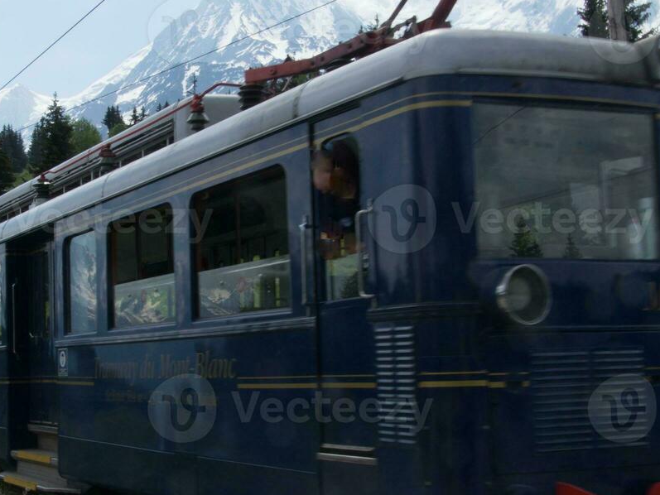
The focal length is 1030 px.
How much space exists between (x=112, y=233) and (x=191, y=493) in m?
2.20

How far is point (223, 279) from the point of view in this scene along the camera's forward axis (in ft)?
20.6

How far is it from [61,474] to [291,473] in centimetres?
366

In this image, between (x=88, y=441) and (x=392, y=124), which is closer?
(x=392, y=124)

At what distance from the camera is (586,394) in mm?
4894

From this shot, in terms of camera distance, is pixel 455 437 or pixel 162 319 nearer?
pixel 455 437

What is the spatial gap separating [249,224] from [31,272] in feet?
14.9

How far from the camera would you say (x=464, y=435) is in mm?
4559

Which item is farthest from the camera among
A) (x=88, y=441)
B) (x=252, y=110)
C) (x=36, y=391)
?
(x=36, y=391)

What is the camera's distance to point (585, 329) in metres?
4.94

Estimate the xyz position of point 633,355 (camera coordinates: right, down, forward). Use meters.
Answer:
(1.45, 0.52, 5.07)

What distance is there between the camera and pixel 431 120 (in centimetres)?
481

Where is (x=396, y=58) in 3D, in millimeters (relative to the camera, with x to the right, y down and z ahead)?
(314, -906, 4966)

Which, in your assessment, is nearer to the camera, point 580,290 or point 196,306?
point 580,290

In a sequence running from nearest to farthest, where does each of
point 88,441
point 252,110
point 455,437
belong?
point 455,437 < point 252,110 < point 88,441

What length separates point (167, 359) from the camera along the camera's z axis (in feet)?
22.3

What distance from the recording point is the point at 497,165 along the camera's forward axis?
493 centimetres

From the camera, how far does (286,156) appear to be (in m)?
5.65

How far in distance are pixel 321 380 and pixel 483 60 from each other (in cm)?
178

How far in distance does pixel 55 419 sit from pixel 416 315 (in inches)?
231

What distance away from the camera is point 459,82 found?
4854 mm

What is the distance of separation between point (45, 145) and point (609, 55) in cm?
6800

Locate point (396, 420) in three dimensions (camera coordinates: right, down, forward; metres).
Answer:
(0.30, 0.79, 4.78)
